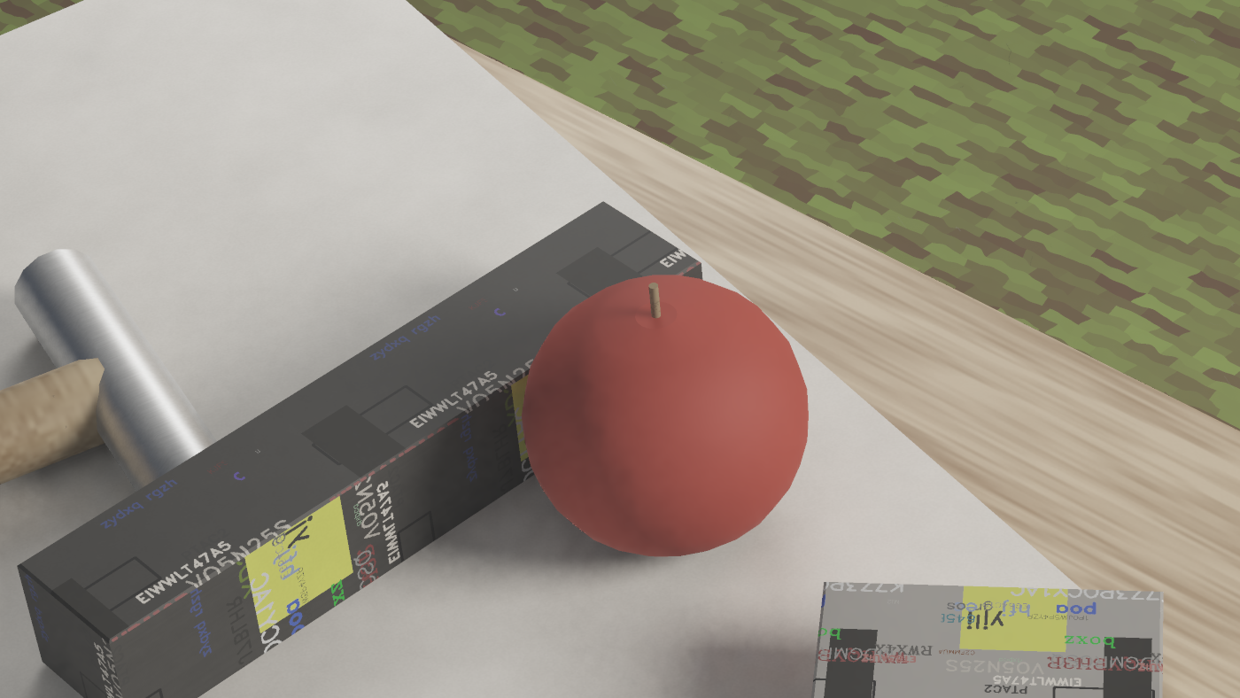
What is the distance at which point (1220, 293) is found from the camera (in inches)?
79.23

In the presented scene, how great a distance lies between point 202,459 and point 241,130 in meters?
0.202

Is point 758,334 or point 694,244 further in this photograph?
point 694,244

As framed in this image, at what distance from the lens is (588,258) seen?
1008 millimetres

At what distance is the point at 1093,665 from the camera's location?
34.91 inches

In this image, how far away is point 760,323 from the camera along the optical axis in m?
0.943

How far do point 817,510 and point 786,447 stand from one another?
0.045 metres

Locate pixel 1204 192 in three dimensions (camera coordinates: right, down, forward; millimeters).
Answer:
(345, -92, 2083)

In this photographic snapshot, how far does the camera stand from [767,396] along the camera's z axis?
93.0 centimetres

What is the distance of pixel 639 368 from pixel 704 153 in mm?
1233

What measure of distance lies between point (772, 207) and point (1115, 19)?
118.3cm

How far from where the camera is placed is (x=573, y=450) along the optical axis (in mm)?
928

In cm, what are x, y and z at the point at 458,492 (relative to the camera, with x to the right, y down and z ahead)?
(-4.5, 4.0, 97.5)

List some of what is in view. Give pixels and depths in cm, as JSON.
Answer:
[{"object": "hammer", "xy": [92, 381], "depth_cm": 100.4}]

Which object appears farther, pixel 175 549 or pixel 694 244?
pixel 694 244

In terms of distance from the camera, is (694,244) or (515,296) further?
(694,244)

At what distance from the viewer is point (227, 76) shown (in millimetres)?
1154

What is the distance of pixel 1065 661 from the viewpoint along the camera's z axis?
888mm
